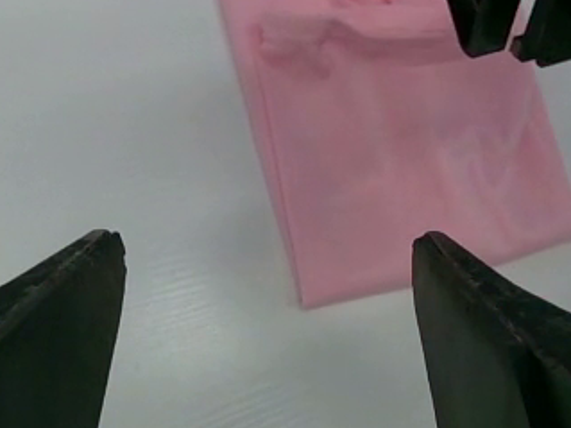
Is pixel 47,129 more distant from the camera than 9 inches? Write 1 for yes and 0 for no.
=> 1
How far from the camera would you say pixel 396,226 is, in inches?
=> 17.3 inches.
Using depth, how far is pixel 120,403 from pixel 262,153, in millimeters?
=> 162 millimeters.
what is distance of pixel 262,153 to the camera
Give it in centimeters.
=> 42.5 centimeters.
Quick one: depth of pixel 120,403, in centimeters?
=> 36.3 centimeters.
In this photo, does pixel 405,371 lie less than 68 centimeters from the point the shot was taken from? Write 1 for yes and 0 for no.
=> 1
